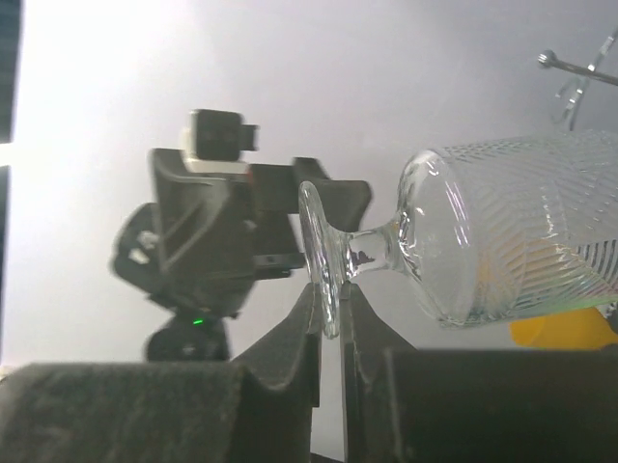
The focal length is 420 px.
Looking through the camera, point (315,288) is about 0.130 m away.
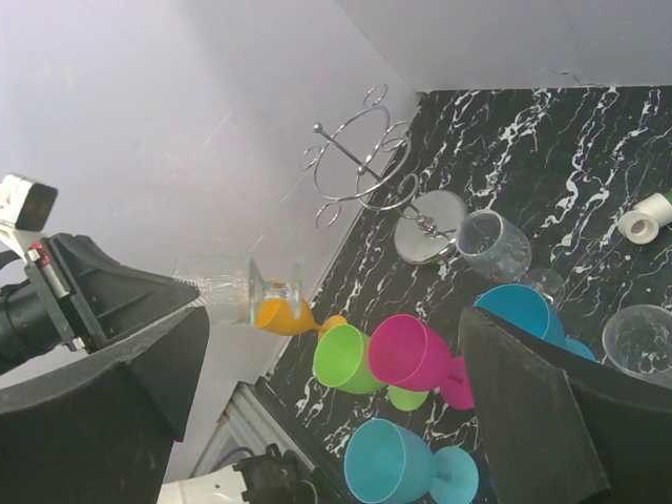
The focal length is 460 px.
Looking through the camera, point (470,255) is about 0.491 m away.
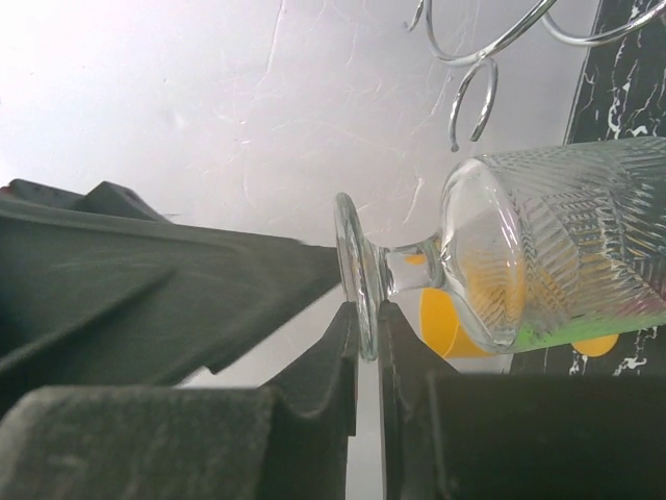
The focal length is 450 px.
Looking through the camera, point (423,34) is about 0.489 m away.
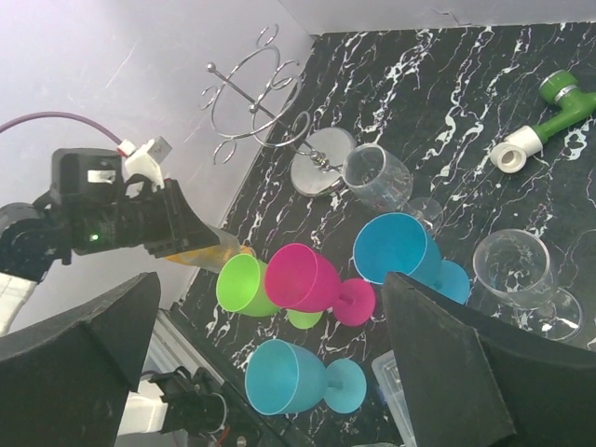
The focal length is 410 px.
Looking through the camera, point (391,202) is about 0.540 m away.
